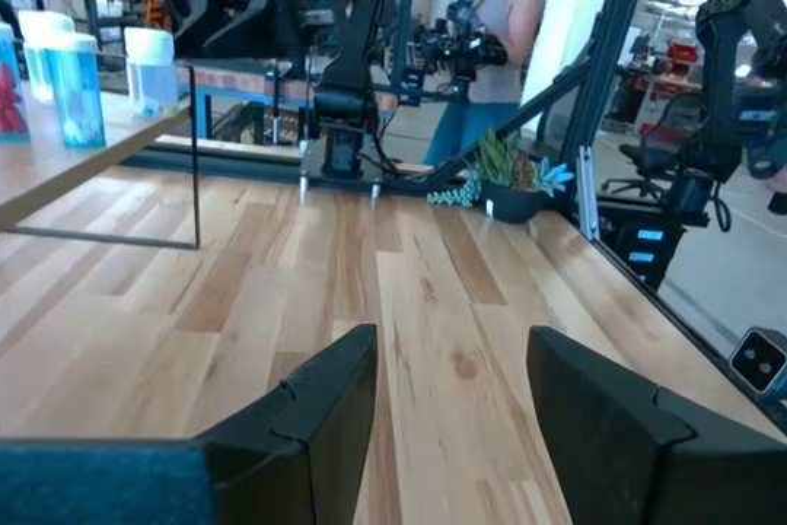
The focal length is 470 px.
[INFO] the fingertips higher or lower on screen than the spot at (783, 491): Higher.
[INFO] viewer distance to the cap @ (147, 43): 367 millimeters.
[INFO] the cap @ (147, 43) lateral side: Left.
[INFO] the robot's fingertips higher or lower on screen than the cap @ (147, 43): Lower.
